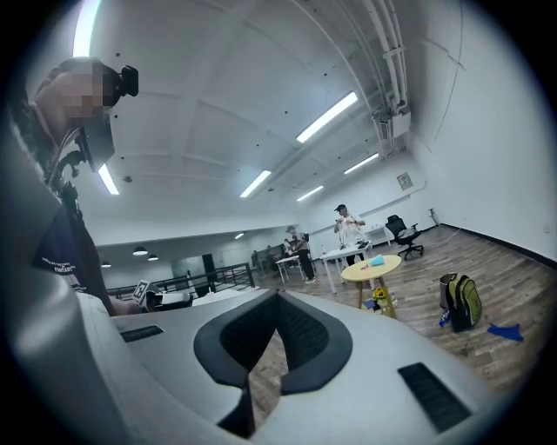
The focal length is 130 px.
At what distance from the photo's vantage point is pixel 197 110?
231.1 centimetres

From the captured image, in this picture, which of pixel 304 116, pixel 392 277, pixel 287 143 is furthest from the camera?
pixel 287 143

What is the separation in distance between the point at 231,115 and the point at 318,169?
4.521 m

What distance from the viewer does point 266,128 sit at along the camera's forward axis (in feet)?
11.066

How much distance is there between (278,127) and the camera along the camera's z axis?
3.412 meters

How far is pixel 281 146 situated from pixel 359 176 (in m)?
4.686

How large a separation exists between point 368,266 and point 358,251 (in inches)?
45.46

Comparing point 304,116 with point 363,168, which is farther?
point 363,168

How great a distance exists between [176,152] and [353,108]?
5310 mm

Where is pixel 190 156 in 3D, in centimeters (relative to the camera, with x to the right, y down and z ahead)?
(-270.3, -210.1, 349.5)

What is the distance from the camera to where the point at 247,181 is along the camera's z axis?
5.683 meters

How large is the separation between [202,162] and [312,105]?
385.5 centimetres

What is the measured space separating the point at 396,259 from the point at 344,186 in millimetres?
6586

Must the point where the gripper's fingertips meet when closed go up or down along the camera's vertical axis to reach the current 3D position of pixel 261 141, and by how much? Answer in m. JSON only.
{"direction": "up", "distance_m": 2.633}

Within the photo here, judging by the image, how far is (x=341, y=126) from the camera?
10.889 ft

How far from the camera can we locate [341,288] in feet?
10.163

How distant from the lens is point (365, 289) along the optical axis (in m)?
2.456

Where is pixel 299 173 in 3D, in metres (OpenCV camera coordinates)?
(1.100, -2.277, 5.872)

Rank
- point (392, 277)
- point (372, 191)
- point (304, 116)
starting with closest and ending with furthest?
point (392, 277) → point (304, 116) → point (372, 191)

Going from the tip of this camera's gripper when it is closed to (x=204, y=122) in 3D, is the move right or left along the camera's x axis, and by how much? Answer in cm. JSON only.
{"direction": "left", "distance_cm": 184.1}

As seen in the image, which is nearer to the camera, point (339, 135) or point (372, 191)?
point (339, 135)

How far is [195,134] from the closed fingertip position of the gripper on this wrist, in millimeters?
4335

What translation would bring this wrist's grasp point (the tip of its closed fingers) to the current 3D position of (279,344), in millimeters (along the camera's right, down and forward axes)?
(69, 1929, 1588)

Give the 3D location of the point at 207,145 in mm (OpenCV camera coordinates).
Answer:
(-2053, -2315, 3397)

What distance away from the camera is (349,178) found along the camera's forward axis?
6.558m

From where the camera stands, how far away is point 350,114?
3.020 metres

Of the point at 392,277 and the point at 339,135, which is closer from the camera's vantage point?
the point at 392,277
